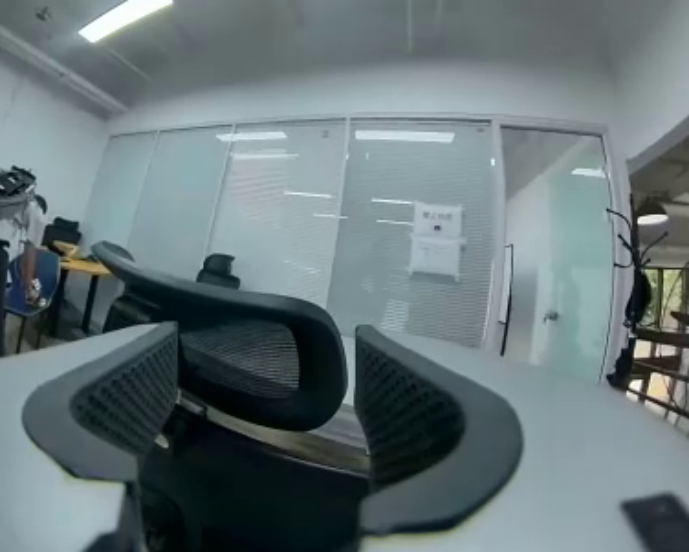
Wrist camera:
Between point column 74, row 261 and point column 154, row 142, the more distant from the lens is point column 154, row 142.
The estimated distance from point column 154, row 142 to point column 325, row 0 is two hundred sixteen centimetres.
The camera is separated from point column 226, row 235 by one hundred ninety-eight centimetres.
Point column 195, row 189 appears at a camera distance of two hundred one centimetres.
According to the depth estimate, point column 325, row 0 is one hundred sixty-one centimetres from the camera.
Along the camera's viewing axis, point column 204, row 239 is one hundred ninety-nine centimetres out.
